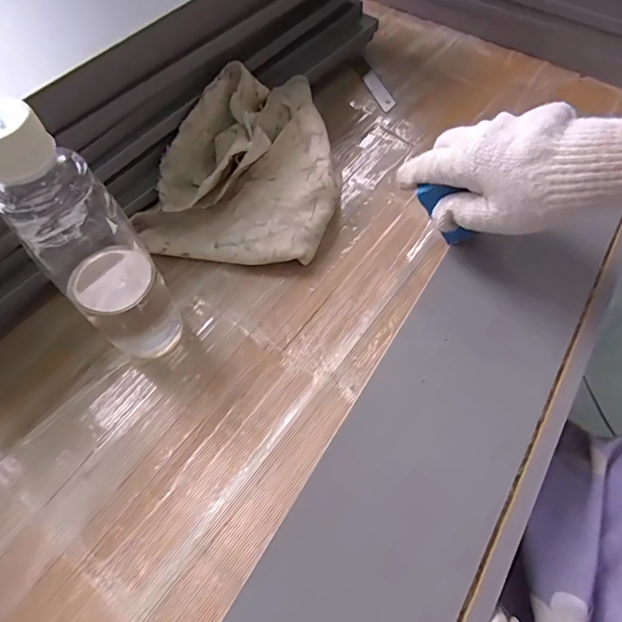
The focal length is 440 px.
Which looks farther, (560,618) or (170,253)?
(170,253)

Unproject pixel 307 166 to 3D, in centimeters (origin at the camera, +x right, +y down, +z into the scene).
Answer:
(-0.3, -12.4, 38.2)

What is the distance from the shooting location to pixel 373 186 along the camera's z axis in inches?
16.61

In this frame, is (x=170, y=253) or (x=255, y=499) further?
(x=170, y=253)

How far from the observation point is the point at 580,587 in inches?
11.71

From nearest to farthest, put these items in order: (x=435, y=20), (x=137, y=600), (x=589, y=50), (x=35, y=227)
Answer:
(x=35, y=227), (x=137, y=600), (x=589, y=50), (x=435, y=20)

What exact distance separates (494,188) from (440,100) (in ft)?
0.92

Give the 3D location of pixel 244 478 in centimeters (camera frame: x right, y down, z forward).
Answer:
(-4.4, 11.1, 29.5)

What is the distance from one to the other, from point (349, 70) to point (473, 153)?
315mm

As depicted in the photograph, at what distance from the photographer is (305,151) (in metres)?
0.39

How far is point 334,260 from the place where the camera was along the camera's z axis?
0.38m

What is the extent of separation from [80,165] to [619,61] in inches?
21.82

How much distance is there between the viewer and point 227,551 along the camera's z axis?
274 millimetres

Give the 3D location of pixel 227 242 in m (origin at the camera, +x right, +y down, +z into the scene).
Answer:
(-0.069, -0.057, 0.371)

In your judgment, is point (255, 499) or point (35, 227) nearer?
point (35, 227)

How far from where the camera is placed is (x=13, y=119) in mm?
189

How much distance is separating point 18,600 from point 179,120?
0.36 m

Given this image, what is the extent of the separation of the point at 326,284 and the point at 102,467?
0.21 meters

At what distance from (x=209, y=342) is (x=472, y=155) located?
0.750ft

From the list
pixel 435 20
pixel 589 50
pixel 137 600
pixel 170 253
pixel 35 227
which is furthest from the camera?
pixel 435 20

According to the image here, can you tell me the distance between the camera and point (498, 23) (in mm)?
529

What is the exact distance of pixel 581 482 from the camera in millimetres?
348

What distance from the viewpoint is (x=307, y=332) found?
0.35 metres
